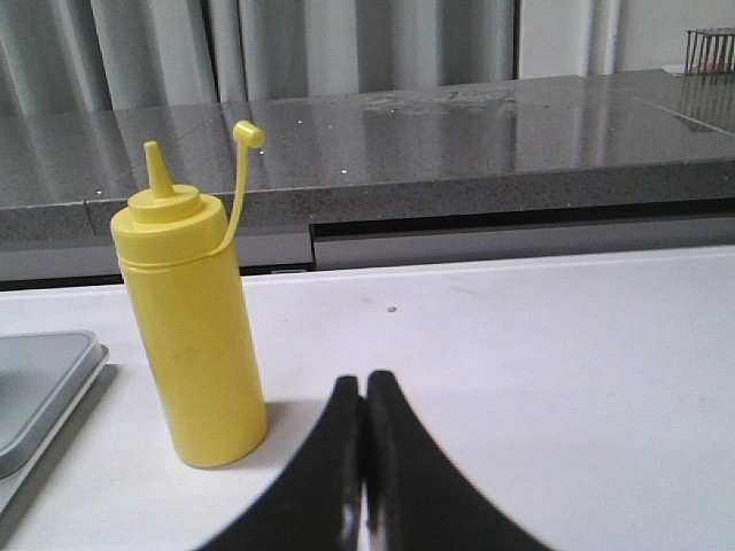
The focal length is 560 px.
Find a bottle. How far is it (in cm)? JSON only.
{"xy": [172, 232], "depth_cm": 29.4}
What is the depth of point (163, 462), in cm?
37.0
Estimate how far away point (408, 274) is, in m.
0.59
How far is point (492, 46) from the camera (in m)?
1.08
